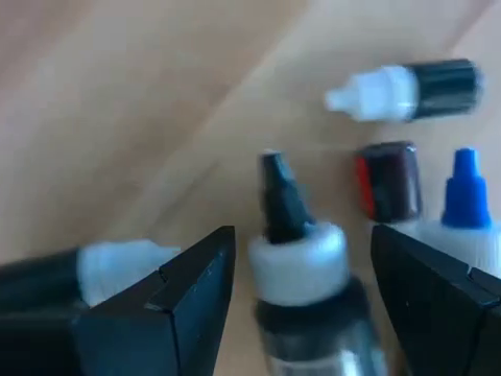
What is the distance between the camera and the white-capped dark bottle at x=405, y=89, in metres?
Approximately 0.102 m.
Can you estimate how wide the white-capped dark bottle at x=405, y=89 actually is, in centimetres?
Just about 1.7 cm.
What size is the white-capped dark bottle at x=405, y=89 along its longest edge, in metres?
I'd say 0.050 m.
